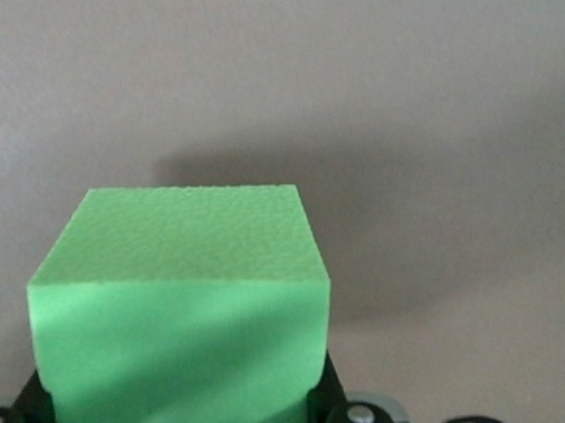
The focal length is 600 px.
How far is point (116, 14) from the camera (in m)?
0.187
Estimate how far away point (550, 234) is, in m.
0.189
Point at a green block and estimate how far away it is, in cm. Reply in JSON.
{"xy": [180, 299], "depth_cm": 11.1}
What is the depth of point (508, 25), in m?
0.178
